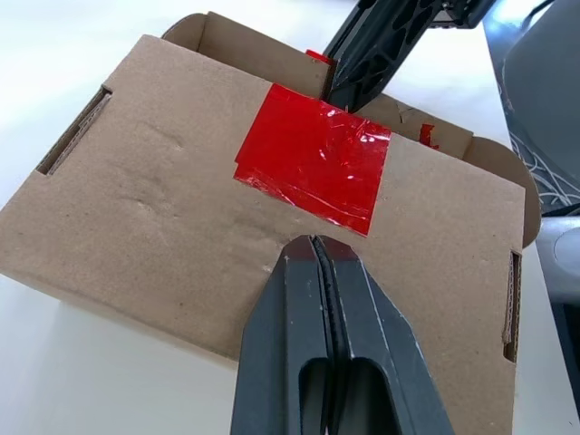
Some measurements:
1. Quick check: how far is the surface at (546, 303) from the surface at (403, 182)? Roughly is fine.
8 cm.
2. For this image, determine the depth of the surface at (168, 139). Roughly is fine.
11 cm.
3. What's the straight distance from the surface at (130, 55) over to the surface at (419, 194)? Roughly is fine.
11 cm.
4. Next, the distance between the surface at (299, 211) and the surface at (168, 139). Roughly is fine.
5 cm.
5. What is the depth value of the surface at (299, 211)? Roughly is fine.
11 cm.
6. Depth of the surface at (403, 182) from the viewer? Roughly is fine.
12 cm.
7. Which is more close to camera, the surface at (419, 194) or the surface at (198, 285)?
The surface at (198, 285).
8. Judge whether the surface at (546, 303) lies more than 34 cm away from the camera.
No.
